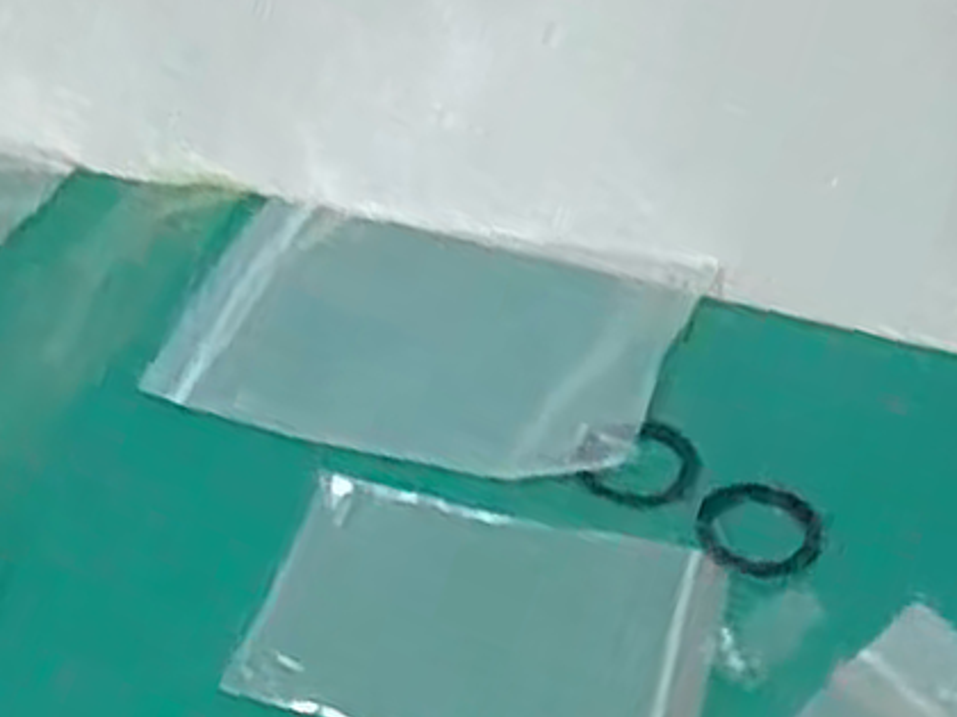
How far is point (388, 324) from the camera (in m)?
0.56
